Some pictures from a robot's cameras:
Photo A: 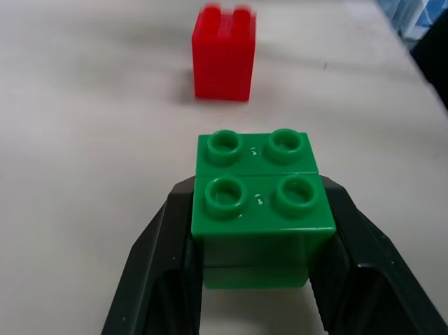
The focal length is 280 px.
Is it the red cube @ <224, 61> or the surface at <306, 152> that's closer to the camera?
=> the surface at <306, 152>
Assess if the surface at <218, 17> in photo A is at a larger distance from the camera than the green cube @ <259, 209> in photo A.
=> yes
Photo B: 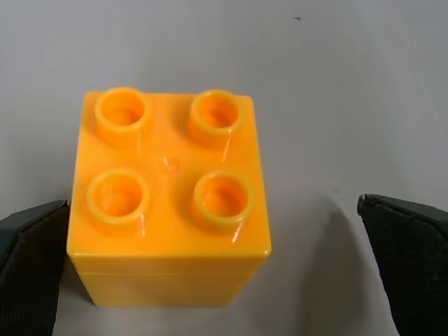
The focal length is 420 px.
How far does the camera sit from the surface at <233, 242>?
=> 7.3 cm
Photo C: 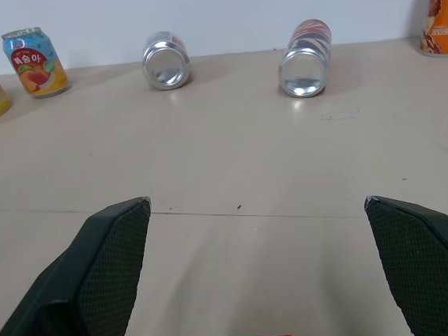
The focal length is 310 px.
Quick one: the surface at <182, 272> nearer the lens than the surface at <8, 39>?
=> yes
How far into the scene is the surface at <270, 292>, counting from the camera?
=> 16.3 cm
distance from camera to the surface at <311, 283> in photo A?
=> 7.8 cm
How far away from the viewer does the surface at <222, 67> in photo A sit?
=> 15.3 cm
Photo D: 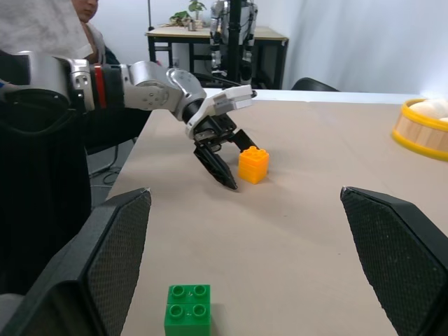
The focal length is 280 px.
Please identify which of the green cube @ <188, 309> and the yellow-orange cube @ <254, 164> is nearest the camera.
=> the green cube
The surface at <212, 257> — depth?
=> 26.6 cm
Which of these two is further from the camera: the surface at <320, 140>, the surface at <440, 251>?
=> the surface at <320, 140>
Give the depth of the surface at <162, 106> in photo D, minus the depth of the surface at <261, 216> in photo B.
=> 32.4 cm
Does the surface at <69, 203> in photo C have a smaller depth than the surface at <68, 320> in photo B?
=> no
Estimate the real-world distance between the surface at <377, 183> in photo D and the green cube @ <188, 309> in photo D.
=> 34.4 cm
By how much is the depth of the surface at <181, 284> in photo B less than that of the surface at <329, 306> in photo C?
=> 6.1 cm
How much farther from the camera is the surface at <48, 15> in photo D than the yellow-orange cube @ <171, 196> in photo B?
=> 64.8 cm
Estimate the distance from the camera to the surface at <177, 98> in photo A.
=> 16.6 cm
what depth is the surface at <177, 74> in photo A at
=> 18.0 cm
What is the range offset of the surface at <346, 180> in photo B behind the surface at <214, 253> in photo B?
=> 5.0 cm
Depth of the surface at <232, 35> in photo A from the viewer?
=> 14.4 cm
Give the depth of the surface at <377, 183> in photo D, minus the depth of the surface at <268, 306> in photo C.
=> 24.8 cm
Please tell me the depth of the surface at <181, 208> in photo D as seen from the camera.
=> 32.8 cm
